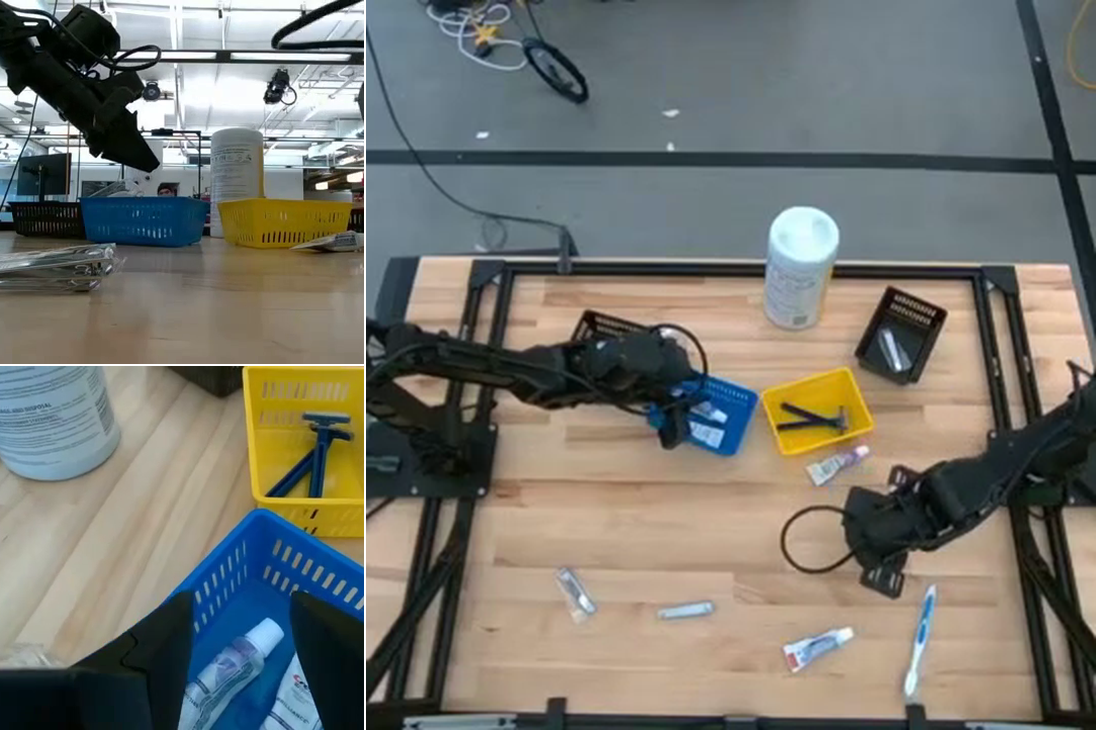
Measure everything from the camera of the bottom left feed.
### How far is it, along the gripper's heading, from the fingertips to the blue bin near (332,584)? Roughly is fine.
3 in

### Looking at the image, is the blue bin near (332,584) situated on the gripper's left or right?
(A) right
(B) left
A

